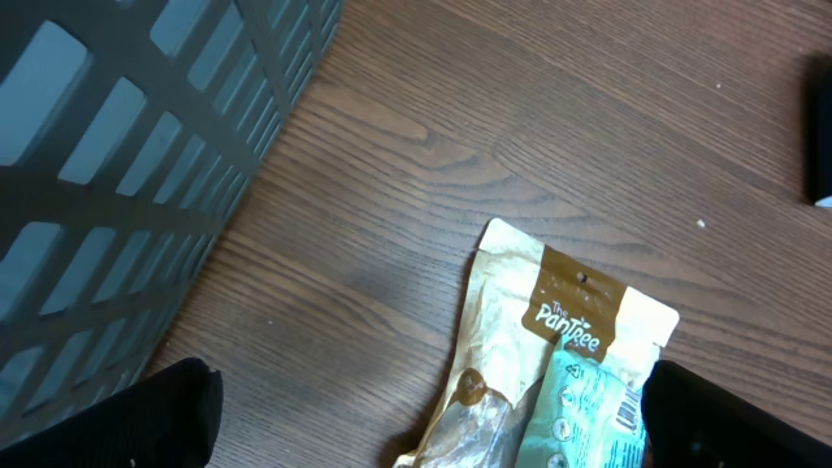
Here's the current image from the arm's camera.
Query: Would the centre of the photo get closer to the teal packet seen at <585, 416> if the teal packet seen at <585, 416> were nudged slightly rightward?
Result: no
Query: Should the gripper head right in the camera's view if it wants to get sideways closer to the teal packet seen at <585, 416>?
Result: yes
